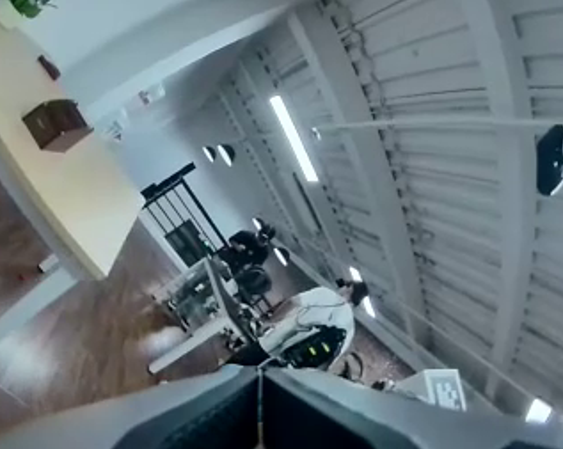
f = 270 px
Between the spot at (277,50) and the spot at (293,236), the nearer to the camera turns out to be the spot at (277,50).
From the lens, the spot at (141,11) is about 127 centimetres away.
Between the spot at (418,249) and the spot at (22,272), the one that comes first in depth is the spot at (22,272).
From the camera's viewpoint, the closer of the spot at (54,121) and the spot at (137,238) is the spot at (54,121).
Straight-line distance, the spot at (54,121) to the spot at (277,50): 353 centimetres.
